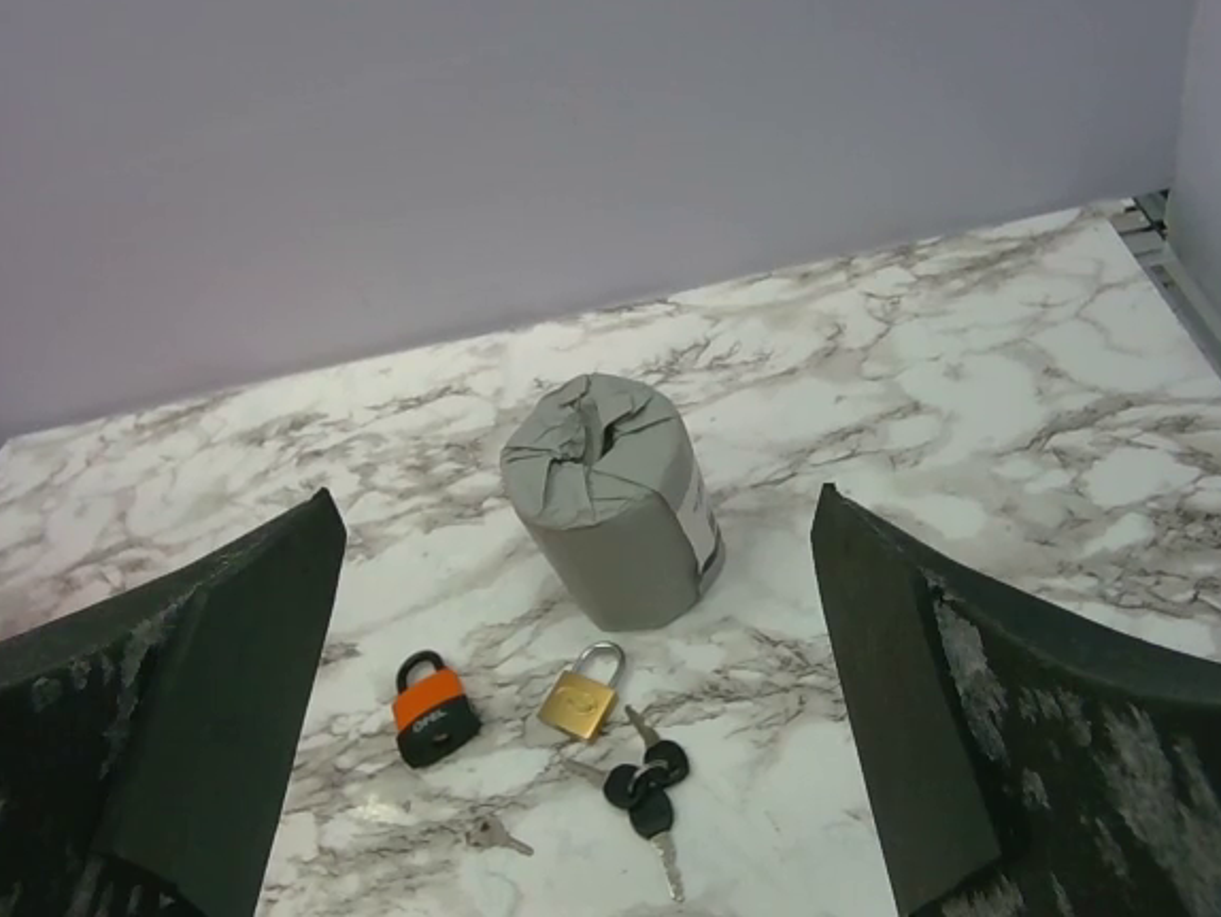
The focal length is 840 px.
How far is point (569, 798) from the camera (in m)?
0.44
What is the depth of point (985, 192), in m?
0.66
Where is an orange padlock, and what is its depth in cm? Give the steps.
Location: (435, 715)
Edge pixels: (396, 722), (463, 688)
Size in pixels = sqrt((463 - 396)**2 + (722 - 688)**2) = 75 px
Actual size ~ 4.2 cm
Depth = focal length * actual size / size in pixels = 840 * 4.2 / 75 = 47.0 cm
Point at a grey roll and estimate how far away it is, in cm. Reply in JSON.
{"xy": [605, 486], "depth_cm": 43.3}
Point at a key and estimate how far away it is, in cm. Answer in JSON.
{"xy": [486, 832], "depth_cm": 43.7}
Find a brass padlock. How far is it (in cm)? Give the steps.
Location: (581, 703)
Edge pixels: (563, 731), (614, 642)
Size in pixels = sqrt((614 - 563)**2 + (731 - 642)**2) = 103 px
Actual size ~ 6.0 cm
Depth = focal length * actual size / size in pixels = 840 * 6.0 / 103 = 48.9 cm
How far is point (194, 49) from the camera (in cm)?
61.2
